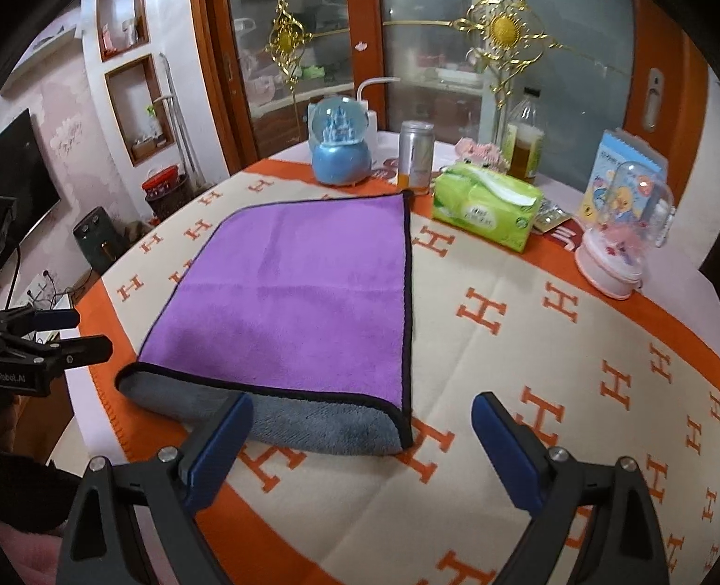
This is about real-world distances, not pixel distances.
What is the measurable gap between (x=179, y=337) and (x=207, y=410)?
10.4 centimetres

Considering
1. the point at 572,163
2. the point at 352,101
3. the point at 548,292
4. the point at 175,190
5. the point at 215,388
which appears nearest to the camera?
the point at 215,388

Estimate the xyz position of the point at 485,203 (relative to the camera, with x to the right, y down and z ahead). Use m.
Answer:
(0.151, -0.110, 0.311)

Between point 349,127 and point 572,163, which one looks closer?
point 349,127

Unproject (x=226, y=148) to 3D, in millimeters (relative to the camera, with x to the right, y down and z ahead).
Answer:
(-632, -697, 1133)

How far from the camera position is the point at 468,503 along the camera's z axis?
0.496ft

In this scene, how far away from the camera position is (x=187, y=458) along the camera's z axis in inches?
2.41

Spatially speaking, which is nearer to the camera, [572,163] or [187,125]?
[572,163]

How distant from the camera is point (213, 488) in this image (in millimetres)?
65

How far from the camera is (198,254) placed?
0.363 meters

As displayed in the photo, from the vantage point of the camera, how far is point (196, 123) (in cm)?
115.9

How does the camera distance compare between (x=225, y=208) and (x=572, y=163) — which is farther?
(x=572, y=163)

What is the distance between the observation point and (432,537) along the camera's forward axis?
0.137 metres

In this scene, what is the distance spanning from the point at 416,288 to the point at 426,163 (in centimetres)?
21.9

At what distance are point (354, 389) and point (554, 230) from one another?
1.262ft

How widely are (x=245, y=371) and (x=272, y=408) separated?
2.01 inches

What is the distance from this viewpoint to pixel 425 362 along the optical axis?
0.235m

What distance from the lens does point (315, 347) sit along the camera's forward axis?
247 mm

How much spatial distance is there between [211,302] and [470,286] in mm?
287

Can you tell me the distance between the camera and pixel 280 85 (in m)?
0.856

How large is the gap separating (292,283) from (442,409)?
0.198 meters

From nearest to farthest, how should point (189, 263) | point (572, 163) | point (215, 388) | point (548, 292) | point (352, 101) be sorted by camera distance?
point (215, 388), point (548, 292), point (189, 263), point (352, 101), point (572, 163)

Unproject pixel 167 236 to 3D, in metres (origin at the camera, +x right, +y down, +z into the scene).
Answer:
(-0.345, -0.108, 0.421)
